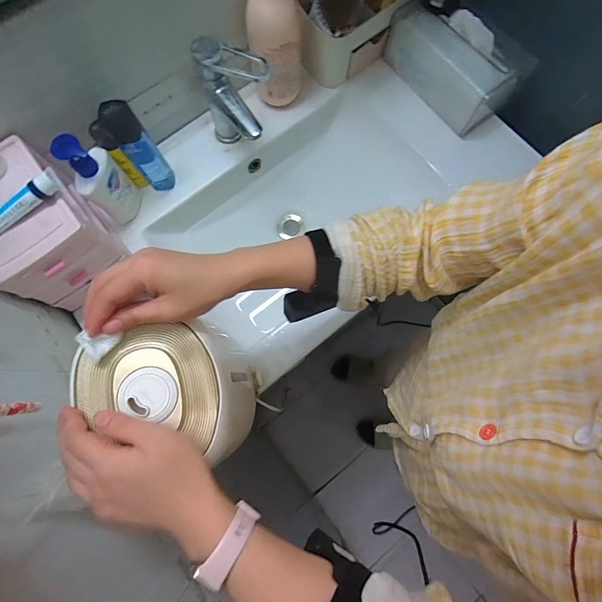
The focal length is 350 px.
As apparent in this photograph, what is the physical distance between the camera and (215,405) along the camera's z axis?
31.4 centimetres

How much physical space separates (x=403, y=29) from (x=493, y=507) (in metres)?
0.674

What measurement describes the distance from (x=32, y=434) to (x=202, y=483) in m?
0.200

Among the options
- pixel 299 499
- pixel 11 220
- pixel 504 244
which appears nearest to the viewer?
pixel 504 244

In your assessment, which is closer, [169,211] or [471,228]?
[471,228]

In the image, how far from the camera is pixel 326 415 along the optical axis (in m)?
1.319

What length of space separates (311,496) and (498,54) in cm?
129.9

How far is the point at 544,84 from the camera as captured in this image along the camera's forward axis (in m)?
0.539

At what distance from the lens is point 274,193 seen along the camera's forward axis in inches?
28.71

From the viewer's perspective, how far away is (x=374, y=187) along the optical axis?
72.9 centimetres

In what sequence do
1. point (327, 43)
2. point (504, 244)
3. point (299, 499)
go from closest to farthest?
point (504, 244) < point (327, 43) < point (299, 499)

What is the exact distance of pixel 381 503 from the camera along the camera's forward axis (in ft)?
3.325

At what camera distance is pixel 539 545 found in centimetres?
23.1

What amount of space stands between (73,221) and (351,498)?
1.111m

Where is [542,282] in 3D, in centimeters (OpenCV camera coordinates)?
(17.0, -1.3, 24.4)

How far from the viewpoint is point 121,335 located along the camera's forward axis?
31.2cm

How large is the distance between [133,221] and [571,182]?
598 mm

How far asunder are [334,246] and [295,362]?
27.4 centimetres

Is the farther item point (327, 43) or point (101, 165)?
point (327, 43)

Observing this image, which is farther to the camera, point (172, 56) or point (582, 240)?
point (172, 56)

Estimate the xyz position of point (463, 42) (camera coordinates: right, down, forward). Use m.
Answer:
(0.251, -0.401, 0.538)

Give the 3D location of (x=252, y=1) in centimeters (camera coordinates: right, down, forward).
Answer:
(-6.6, -40.9, 47.5)

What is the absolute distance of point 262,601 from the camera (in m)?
0.236
